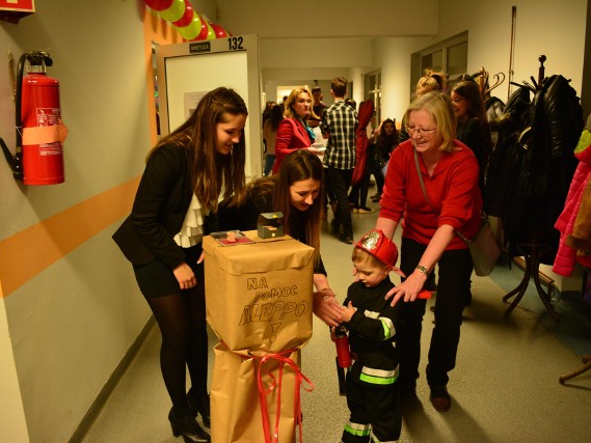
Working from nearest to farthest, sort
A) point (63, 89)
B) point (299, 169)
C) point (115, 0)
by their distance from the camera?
point (299, 169)
point (63, 89)
point (115, 0)

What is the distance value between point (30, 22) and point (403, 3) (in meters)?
5.11

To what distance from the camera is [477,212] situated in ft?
6.75

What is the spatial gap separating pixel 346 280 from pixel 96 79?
2324 mm

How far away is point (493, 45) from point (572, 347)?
2.87 metres

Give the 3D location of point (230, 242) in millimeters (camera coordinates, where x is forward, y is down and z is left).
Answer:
(1303, 51, 161)

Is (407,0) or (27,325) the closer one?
(27,325)

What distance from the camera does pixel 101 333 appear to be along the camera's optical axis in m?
2.29

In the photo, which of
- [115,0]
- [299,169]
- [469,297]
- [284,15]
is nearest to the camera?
[299,169]

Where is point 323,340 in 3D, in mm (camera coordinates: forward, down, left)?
(2930, 659, -155)

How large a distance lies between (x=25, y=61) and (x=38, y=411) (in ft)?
3.66

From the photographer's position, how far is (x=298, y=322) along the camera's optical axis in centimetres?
129

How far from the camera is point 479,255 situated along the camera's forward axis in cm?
205

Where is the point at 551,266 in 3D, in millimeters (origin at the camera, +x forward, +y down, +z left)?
(3505, 294, -1684)

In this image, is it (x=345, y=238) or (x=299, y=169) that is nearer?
(x=299, y=169)

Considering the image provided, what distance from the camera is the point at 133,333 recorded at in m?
2.74

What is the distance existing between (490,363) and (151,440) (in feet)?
5.43

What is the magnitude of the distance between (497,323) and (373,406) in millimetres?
1676

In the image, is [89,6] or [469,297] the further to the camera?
[469,297]

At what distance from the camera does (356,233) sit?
17.6 feet

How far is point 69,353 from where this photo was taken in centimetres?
196

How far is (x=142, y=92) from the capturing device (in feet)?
9.84

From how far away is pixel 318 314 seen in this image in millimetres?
1590
